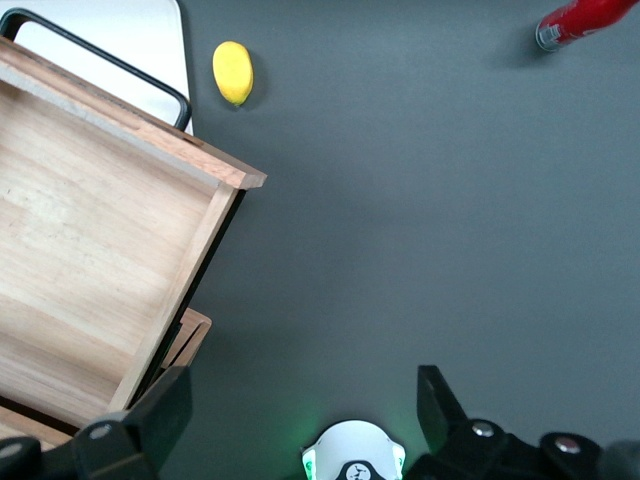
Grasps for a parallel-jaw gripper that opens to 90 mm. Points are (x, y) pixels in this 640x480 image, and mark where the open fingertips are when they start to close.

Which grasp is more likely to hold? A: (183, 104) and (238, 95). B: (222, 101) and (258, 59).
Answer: B

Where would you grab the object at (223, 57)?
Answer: [[211, 75], [261, 76]]

